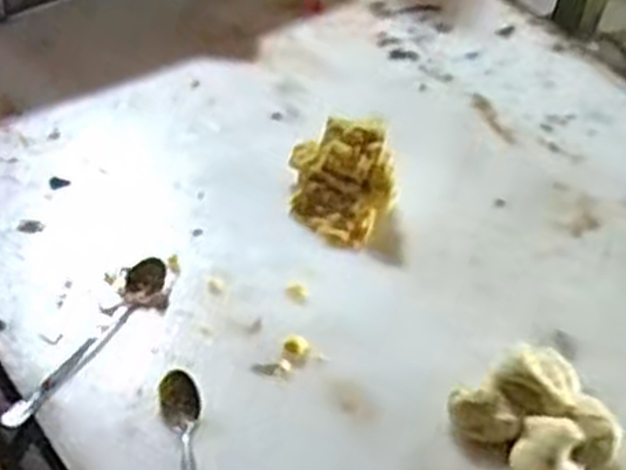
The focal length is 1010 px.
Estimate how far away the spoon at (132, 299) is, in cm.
77.2
